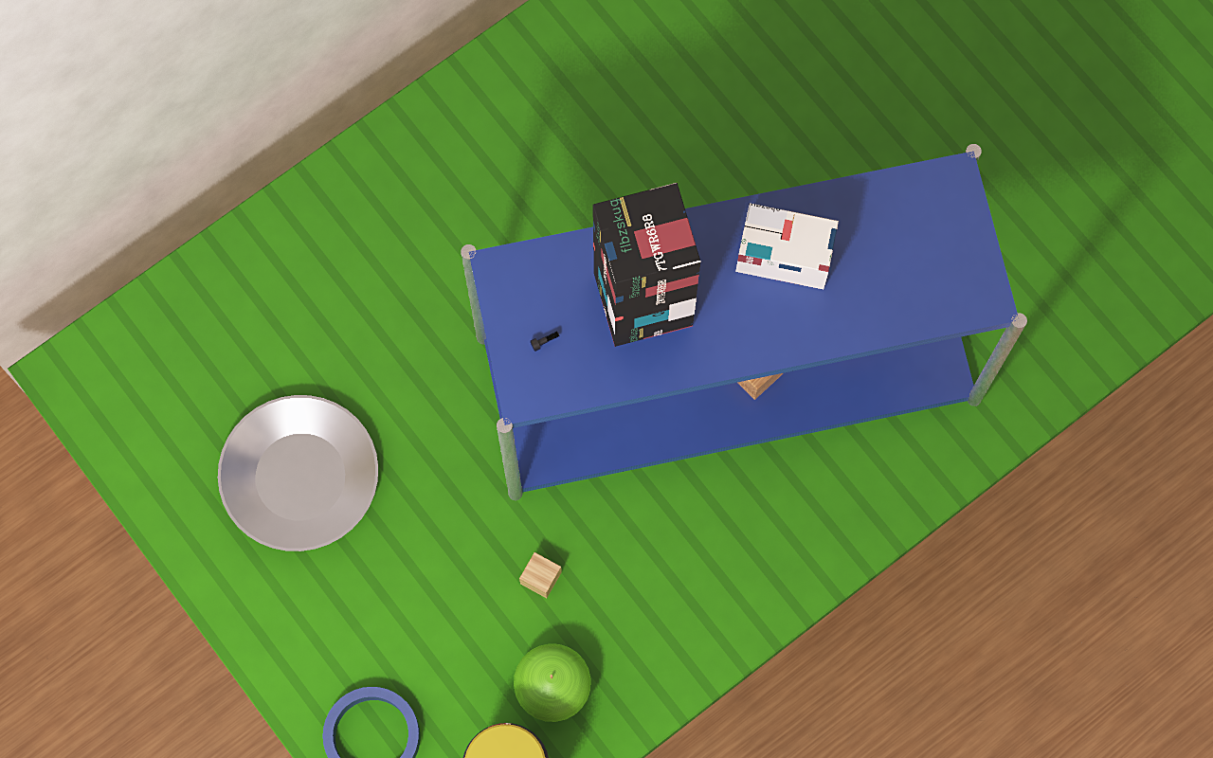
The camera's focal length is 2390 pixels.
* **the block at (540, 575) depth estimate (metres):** 2.4
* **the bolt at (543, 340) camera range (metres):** 2.2
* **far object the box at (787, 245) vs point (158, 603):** point (158, 603)
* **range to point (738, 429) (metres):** 2.5
